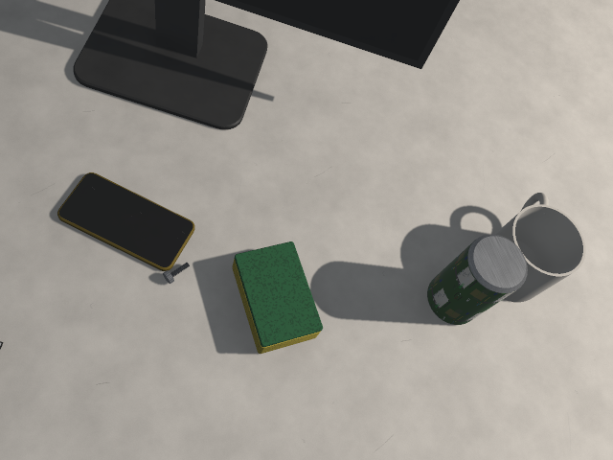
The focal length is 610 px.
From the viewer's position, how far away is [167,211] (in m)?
0.705

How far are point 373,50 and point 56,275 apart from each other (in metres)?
0.434

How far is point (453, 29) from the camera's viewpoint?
3.071 ft

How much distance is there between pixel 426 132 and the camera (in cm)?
84.0

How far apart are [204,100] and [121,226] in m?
0.202

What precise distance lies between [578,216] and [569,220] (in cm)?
13.4

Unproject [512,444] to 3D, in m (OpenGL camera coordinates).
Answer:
(0.229, -0.237, -0.677)

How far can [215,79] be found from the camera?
0.796 m

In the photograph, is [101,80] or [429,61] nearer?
[101,80]

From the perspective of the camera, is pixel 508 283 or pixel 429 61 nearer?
pixel 508 283

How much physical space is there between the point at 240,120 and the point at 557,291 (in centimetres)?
45.7

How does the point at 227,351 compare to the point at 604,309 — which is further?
the point at 604,309

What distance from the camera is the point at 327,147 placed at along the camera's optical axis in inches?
31.38

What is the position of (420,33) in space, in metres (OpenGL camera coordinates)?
(0.125, 0.215, -0.667)

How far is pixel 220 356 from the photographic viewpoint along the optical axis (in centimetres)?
65.5

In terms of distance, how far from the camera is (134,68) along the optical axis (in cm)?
77.8

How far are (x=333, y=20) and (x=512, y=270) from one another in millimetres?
334

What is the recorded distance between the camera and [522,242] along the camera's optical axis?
2.588 ft

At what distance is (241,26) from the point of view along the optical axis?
842 mm

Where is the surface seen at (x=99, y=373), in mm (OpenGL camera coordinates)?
(-212, -146, -623)

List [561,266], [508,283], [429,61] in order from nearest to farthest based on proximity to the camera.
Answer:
[508,283], [561,266], [429,61]

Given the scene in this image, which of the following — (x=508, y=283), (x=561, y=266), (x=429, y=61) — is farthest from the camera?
(x=429, y=61)

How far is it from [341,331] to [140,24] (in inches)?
18.91
